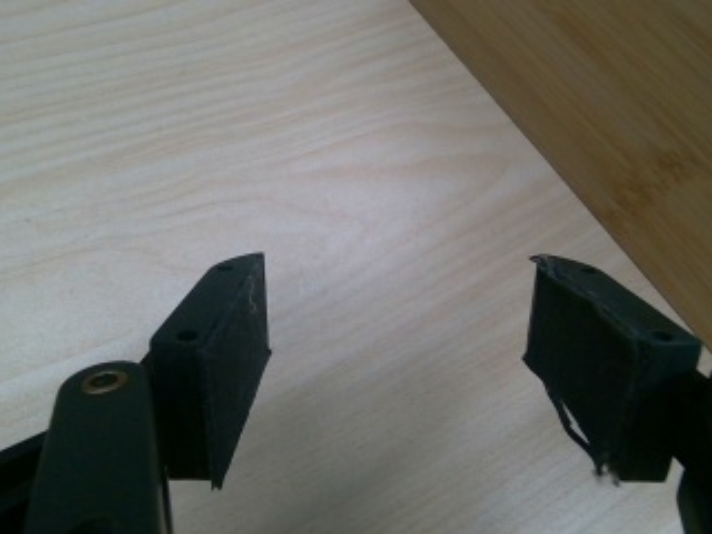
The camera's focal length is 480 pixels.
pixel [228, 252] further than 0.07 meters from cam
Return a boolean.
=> true
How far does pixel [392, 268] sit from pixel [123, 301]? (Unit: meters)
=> 0.073 meters
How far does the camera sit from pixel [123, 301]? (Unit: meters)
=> 0.127 meters
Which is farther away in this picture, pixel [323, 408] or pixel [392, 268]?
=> pixel [392, 268]
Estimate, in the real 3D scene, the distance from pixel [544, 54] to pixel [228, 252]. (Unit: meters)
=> 0.115 meters
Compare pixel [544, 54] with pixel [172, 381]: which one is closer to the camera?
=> pixel [172, 381]
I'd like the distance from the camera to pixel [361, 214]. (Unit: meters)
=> 0.148 meters
